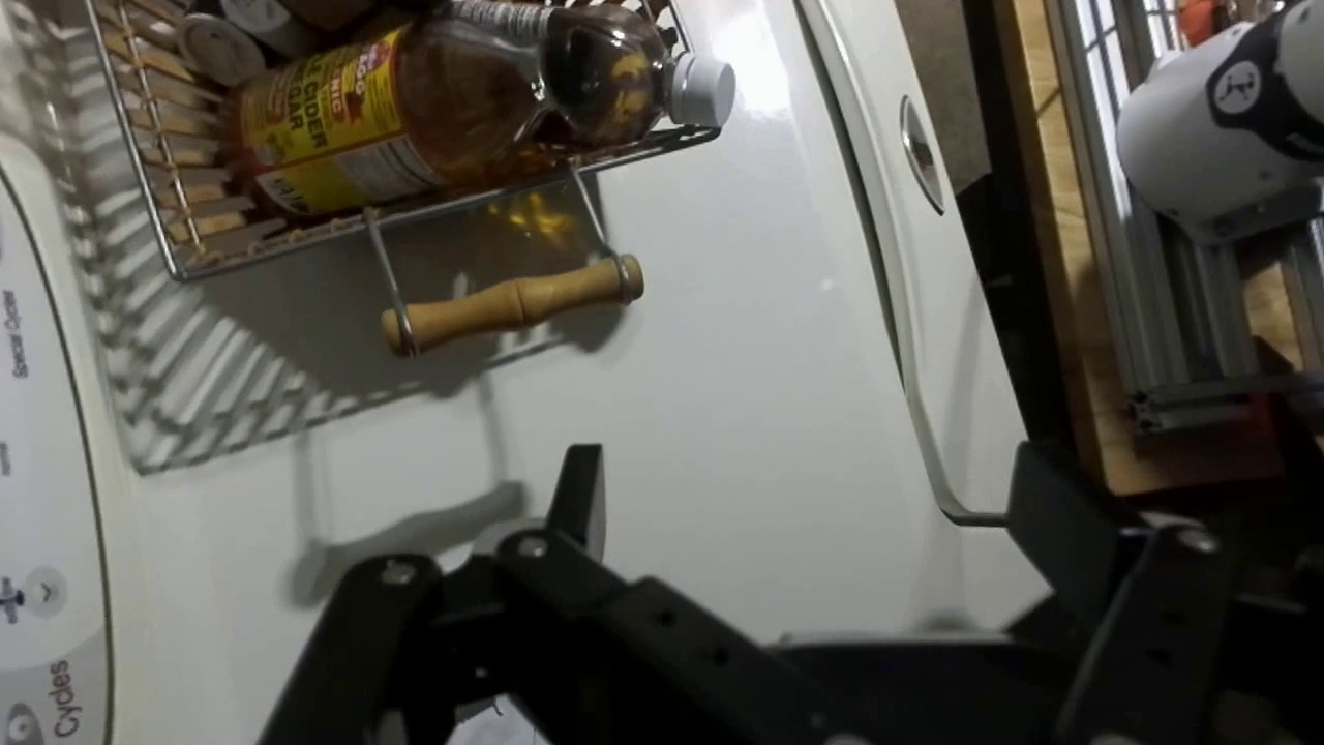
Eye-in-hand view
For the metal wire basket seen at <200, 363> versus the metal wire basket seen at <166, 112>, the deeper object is the metal wire basket seen at <200, 363>.
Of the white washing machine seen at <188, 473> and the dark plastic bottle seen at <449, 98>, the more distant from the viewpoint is the white washing machine.
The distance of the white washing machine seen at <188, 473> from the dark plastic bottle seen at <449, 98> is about 0.248 metres.
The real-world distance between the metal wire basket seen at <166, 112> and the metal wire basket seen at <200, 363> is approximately 0.133 metres.
